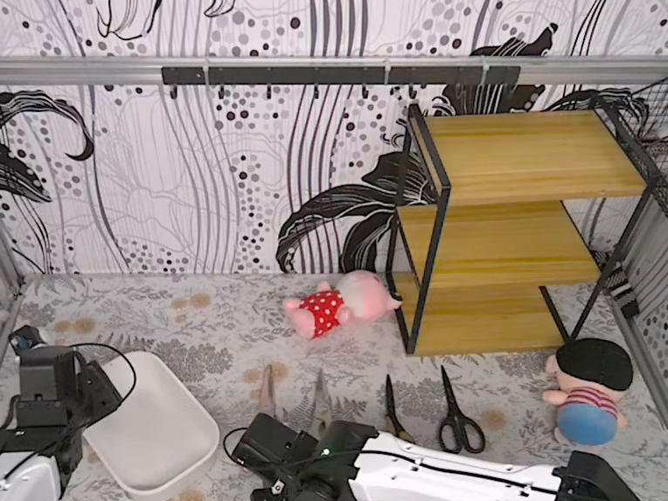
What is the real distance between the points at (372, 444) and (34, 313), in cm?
81.5
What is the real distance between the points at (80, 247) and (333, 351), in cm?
52.3
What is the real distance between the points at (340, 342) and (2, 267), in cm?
65.8
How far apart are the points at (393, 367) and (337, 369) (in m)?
0.10
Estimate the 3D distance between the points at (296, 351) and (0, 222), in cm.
59.2
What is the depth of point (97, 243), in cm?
121.4
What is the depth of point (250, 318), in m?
1.17
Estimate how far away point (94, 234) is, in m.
1.20
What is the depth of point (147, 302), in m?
1.20
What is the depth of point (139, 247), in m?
1.23
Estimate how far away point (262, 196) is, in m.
1.14
